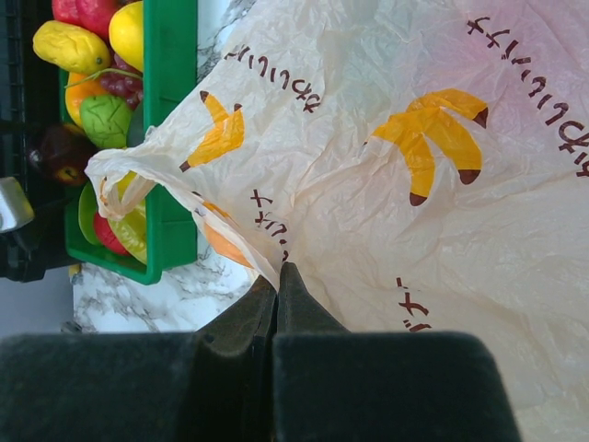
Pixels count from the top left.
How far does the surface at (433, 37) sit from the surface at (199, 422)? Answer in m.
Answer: 0.252
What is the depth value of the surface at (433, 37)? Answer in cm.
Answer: 22.6
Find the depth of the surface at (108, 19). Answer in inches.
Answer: 15.3
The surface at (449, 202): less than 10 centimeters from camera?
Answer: no
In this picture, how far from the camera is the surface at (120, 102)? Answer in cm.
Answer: 42.1
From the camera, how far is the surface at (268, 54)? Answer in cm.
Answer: 20.9
